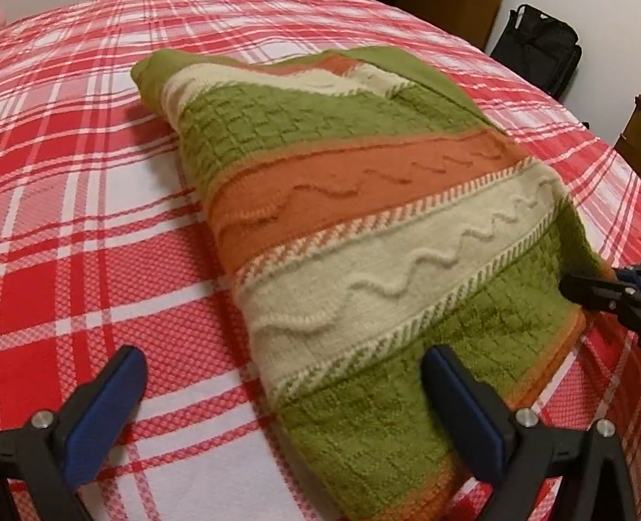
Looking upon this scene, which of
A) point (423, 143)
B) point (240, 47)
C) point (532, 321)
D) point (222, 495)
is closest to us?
point (222, 495)

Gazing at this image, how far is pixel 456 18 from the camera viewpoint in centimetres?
182.7

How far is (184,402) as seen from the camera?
0.325 feet

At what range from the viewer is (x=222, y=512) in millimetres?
77

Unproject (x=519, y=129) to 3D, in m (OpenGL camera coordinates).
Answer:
(0.252, 0.158, -0.334)

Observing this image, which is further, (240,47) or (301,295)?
(240,47)

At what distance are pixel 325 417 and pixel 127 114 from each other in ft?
0.788

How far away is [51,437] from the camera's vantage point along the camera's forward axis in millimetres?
52

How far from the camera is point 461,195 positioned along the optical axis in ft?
0.458

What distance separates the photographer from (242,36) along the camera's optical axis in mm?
338

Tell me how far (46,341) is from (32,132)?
186mm

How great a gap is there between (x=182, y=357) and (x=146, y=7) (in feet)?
2.315

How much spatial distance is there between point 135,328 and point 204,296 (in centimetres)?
3.1

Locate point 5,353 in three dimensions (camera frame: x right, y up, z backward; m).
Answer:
(-0.124, -0.039, -0.083)

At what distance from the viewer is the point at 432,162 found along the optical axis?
0.478 ft

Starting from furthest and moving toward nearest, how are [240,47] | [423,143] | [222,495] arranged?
[240,47] > [423,143] > [222,495]

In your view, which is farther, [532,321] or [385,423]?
[532,321]

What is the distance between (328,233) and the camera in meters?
0.109

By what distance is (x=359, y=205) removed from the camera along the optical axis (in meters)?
0.117

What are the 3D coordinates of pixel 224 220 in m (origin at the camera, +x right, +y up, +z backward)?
(-0.034, 0.014, -0.112)

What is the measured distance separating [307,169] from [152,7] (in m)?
0.665

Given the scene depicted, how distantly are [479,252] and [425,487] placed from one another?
0.304 feet

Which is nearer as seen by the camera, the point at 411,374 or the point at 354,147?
the point at 411,374
